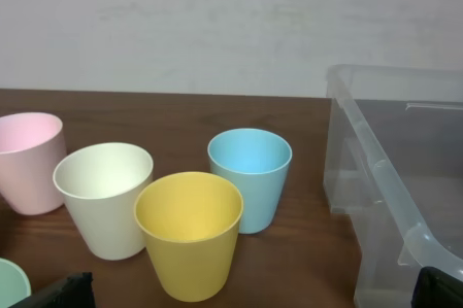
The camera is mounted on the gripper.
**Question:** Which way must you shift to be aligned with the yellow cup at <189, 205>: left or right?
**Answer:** Left.

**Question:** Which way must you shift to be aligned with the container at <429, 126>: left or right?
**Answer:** Right.

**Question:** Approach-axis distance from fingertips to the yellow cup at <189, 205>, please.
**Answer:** 16.6 cm.

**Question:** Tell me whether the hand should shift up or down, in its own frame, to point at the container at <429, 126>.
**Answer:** Down.

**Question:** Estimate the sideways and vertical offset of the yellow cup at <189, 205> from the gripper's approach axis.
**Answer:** 4.8 cm left, 7.8 cm down.

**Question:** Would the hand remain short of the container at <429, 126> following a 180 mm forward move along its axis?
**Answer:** Yes.

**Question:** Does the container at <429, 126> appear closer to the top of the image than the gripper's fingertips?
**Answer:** Yes.

